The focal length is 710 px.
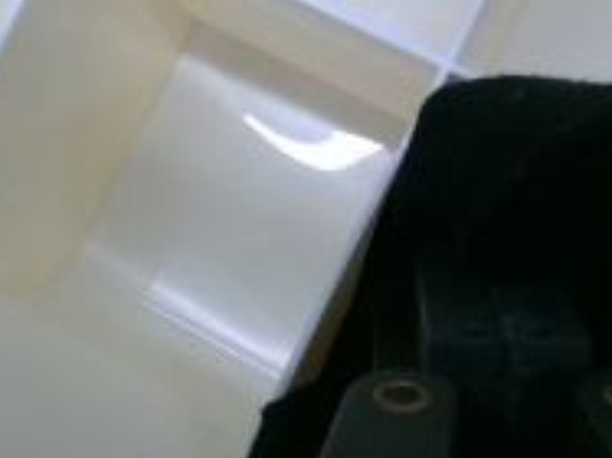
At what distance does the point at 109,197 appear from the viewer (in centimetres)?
15.0

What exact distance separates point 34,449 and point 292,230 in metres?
0.07

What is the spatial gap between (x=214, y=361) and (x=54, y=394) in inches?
1.67

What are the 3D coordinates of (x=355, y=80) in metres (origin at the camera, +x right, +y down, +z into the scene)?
(0.009, -0.026, 0.124)

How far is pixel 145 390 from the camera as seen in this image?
12.4cm

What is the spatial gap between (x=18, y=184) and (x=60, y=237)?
21 millimetres

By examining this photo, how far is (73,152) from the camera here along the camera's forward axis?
0.434 feet

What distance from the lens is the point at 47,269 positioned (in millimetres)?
143

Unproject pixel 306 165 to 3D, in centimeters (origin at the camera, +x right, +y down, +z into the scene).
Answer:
(0.0, -1.3, 14.2)

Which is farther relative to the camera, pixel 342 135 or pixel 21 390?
pixel 342 135

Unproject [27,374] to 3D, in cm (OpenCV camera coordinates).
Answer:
(-3.9, 2.1, 10.8)

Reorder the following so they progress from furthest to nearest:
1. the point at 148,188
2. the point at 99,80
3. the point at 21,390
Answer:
the point at 148,188 > the point at 99,80 > the point at 21,390

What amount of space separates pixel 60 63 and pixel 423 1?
0.07 meters

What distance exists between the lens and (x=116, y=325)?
5.79 inches

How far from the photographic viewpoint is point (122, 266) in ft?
0.49

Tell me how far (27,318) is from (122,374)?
19mm

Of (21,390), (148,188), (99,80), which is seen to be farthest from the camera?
(148,188)

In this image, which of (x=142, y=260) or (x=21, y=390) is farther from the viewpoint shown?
(x=142, y=260)

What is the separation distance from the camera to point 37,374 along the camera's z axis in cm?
10.9

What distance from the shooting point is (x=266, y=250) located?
0.14m

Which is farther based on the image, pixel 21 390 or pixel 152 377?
pixel 152 377

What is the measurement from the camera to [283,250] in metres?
0.14

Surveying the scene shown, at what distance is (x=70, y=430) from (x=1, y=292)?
45mm
